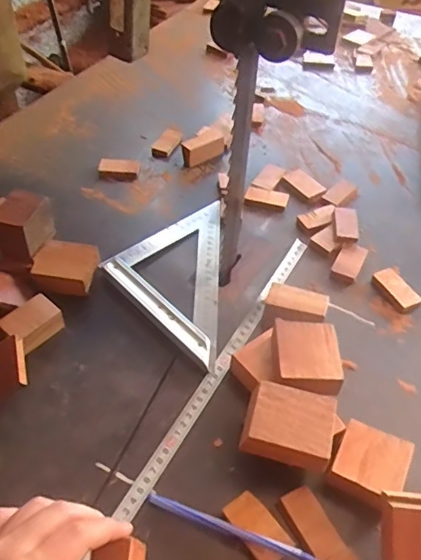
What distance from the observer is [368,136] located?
821 millimetres

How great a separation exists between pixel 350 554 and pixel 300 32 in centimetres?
39.8

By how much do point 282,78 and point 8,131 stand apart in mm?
476

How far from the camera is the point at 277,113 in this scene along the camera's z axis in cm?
85.6

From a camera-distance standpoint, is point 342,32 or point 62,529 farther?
point 342,32

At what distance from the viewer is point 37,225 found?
1.881 feet

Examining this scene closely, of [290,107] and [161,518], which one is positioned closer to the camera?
[161,518]

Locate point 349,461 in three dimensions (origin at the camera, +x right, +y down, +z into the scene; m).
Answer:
(0.114, 0.150, 0.447)

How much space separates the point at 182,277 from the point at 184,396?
155mm

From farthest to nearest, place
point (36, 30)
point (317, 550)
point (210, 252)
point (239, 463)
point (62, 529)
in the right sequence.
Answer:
point (36, 30), point (210, 252), point (239, 463), point (317, 550), point (62, 529)

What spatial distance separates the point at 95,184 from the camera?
2.353 feet

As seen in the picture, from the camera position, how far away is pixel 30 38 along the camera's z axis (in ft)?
5.804

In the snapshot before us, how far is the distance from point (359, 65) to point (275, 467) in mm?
774

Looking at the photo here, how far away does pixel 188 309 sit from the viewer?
0.574m

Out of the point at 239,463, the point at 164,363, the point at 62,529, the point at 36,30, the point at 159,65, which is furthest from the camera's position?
the point at 36,30

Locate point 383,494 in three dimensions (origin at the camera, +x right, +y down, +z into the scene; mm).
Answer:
(133, 166, 422)

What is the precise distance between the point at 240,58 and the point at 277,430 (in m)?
0.299

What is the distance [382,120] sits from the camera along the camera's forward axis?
854 mm

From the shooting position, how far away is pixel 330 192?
2.340 ft

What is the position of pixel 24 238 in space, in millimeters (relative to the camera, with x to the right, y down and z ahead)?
(-197, -44, 551)

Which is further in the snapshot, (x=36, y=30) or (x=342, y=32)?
(x=36, y=30)

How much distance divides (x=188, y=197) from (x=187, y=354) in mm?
250

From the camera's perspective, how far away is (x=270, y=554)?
0.415 metres
